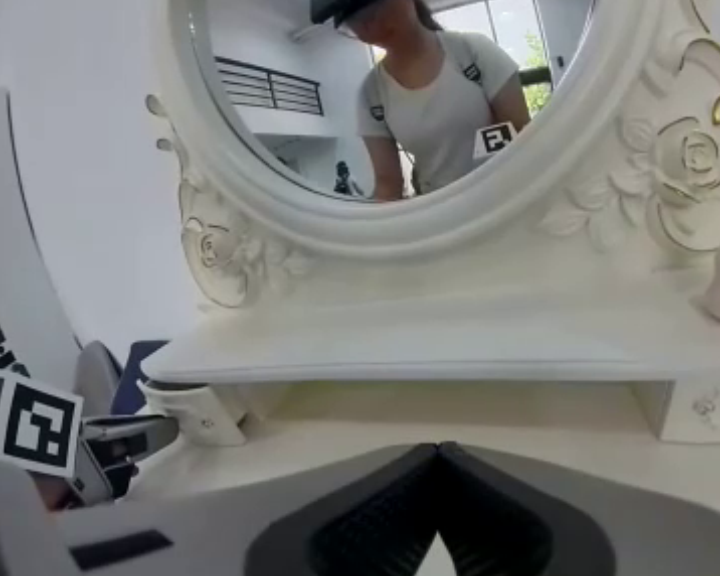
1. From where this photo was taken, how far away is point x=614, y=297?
7.1 in.
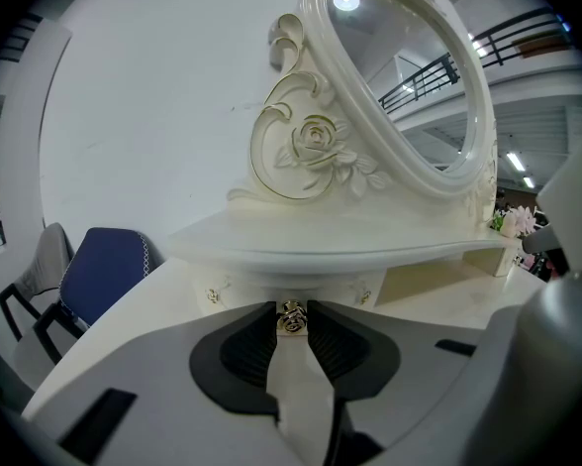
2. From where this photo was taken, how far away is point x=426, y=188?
7.7 in.
